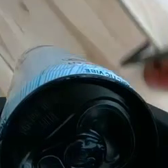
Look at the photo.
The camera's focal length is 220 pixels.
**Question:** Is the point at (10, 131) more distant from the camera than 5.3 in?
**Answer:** nope

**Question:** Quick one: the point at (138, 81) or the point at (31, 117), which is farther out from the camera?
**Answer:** Looks like the point at (138, 81).

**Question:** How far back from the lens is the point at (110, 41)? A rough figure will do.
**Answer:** It's about 16 in away.

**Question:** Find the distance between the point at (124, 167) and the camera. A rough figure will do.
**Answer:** The camera is 3 in from the point at (124, 167).

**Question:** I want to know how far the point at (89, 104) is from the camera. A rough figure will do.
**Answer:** 3 in or so.

